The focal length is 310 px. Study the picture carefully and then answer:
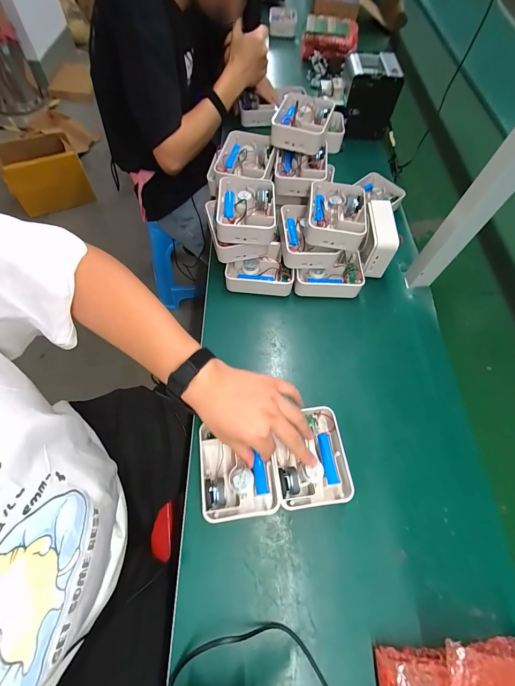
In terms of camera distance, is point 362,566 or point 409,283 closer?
point 362,566

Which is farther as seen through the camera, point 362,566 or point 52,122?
point 52,122

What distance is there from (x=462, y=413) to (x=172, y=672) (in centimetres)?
54.4

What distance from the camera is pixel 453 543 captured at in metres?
0.421

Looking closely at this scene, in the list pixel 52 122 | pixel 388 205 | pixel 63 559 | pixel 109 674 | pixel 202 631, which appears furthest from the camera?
pixel 52 122

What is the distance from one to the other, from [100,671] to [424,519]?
0.497 metres

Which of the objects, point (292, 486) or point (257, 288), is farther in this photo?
point (257, 288)

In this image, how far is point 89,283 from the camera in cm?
39.3

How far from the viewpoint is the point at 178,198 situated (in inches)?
38.56

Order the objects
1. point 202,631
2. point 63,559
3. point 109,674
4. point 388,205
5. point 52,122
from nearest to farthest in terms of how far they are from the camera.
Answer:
point 63,559
point 202,631
point 109,674
point 388,205
point 52,122

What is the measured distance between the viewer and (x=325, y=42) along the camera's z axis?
3.437 feet

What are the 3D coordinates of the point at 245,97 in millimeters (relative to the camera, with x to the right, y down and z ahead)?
(-32, -689, 863)

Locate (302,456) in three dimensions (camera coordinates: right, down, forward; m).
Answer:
(0.058, 0.148, 0.401)

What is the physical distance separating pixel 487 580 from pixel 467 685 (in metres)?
0.131

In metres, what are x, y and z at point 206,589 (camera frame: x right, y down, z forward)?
(-0.065, 0.313, 0.391)

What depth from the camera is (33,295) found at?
0.309m

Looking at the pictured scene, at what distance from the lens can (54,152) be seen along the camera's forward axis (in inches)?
57.49

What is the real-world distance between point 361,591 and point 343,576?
2.5cm

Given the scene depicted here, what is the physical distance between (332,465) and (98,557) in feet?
1.075

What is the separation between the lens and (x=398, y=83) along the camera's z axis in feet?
2.507

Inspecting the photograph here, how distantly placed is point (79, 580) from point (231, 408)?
26.6cm

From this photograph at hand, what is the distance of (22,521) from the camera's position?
0.281 metres

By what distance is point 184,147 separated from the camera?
817 millimetres
